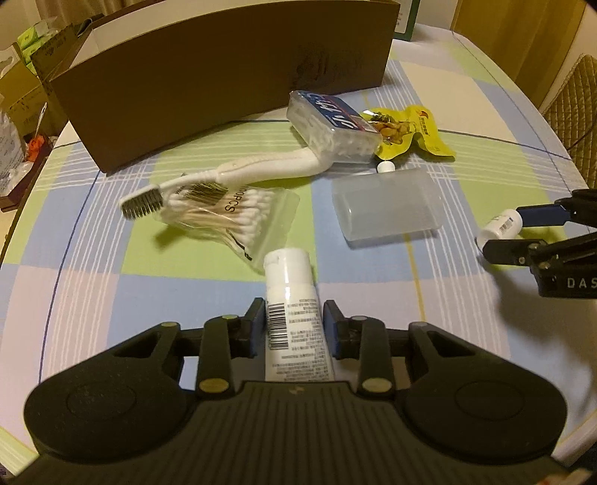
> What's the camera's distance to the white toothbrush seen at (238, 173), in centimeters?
18.5
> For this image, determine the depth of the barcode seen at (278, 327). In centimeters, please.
13.0
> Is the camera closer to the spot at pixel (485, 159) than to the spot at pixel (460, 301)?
no
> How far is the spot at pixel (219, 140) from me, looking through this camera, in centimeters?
24.5
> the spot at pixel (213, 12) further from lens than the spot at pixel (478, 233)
no
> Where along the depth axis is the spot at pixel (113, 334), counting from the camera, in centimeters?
15.1
